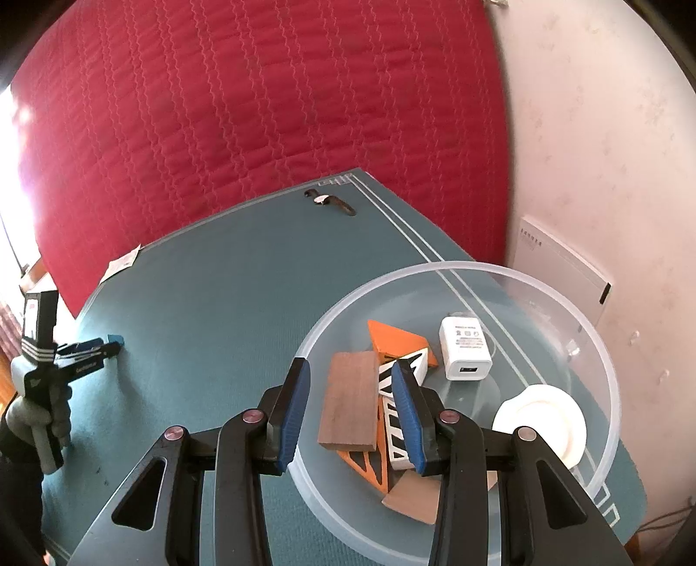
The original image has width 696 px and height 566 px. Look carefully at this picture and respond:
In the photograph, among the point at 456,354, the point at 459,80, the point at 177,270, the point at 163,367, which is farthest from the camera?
the point at 459,80

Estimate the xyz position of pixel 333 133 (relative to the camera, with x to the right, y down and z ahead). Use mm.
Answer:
(-35, -395, 574)

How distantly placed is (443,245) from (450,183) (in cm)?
50.8

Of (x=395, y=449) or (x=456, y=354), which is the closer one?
(x=395, y=449)

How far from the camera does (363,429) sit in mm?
125

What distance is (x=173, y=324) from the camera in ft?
0.968

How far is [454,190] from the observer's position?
0.715 m

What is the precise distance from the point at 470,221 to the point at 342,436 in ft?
2.733

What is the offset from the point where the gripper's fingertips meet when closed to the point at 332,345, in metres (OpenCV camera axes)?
(-0.013, 0.001, 0.067)

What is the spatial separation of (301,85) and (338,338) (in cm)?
60.8

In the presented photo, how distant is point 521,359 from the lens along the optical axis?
17.4cm

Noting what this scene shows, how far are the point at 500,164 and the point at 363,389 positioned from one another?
863mm

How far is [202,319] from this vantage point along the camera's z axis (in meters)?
0.289

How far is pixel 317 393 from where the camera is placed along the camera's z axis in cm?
17.2

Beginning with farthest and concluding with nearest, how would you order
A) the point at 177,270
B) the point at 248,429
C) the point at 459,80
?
the point at 459,80 → the point at 177,270 → the point at 248,429

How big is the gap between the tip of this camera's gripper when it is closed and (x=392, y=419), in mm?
42

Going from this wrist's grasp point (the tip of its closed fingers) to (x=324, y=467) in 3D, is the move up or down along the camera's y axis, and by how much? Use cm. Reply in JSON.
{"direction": "down", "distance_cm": 6.2}

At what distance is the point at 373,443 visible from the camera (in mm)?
118

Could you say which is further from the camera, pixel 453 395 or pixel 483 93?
pixel 483 93

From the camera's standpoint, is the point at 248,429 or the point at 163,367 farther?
the point at 163,367

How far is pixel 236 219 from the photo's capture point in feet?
1.731

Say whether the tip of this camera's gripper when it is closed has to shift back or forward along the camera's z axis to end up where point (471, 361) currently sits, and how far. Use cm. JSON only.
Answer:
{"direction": "forward", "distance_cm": 2.7}

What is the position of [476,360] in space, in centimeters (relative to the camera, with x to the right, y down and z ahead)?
(8.3, 4.3, 15.6)

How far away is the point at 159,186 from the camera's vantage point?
54.0 centimetres

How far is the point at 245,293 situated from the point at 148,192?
21.46 inches

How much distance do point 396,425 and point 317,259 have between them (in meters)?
0.244

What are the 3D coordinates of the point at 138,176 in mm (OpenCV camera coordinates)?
(-564, -317, 503)
